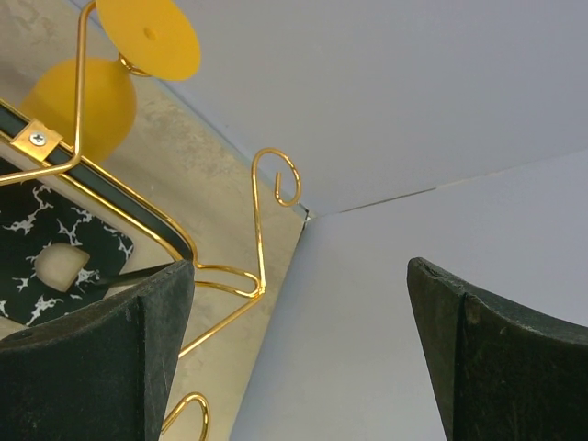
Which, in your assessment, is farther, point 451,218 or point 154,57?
point 451,218

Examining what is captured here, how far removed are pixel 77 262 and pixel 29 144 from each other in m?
0.28

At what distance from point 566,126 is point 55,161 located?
1.802ft

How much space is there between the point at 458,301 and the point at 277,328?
1.891 feet

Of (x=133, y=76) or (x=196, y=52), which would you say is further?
(x=133, y=76)

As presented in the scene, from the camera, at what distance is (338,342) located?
0.56m

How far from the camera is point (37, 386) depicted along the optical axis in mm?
62

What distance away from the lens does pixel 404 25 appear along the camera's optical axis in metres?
0.41

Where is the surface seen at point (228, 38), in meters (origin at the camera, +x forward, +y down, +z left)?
(0.490, -0.257, 0.098)

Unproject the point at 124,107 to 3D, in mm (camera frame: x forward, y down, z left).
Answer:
(307, -102, 151)

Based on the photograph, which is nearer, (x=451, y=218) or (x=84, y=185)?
(x=84, y=185)

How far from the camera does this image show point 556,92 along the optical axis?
42.6 cm

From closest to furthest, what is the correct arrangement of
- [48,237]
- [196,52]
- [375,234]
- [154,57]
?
[154,57]
[196,52]
[48,237]
[375,234]

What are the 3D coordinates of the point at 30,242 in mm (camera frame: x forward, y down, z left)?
(392, 18, 296)

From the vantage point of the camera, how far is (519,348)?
0.07 m

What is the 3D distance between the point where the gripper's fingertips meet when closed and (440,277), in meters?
0.06

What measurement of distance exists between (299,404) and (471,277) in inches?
12.13

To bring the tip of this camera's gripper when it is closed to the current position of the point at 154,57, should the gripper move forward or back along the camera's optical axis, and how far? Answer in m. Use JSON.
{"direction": "forward", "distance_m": 0.095}

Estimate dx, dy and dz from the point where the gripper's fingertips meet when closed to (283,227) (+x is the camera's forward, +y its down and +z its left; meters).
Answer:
(0.549, -0.012, 0.031)

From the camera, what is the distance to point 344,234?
698 millimetres

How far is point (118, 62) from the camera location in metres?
0.28

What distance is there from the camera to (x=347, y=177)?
2.162ft

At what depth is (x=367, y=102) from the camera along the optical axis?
516 millimetres

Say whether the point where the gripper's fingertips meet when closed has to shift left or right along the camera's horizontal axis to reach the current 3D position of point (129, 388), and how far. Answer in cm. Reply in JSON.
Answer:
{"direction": "left", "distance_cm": 4.4}

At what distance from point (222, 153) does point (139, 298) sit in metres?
0.55

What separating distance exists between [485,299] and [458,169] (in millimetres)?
523

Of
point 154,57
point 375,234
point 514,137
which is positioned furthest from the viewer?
point 375,234
